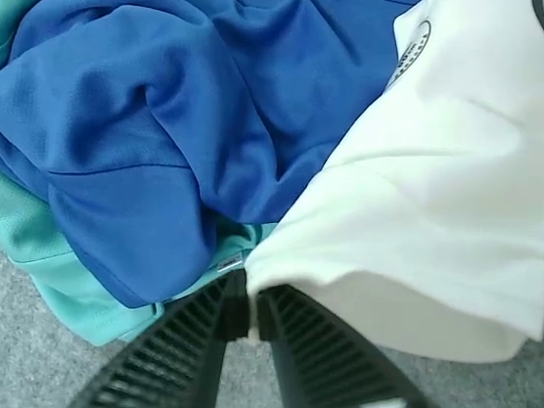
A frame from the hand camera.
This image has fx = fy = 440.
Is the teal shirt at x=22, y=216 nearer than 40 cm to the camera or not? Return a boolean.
true
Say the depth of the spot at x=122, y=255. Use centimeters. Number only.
20.3
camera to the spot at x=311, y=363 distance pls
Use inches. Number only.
3.7
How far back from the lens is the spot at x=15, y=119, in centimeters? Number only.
19.0
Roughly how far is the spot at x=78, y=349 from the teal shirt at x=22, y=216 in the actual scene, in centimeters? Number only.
9.2
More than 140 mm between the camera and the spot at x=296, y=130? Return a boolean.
true
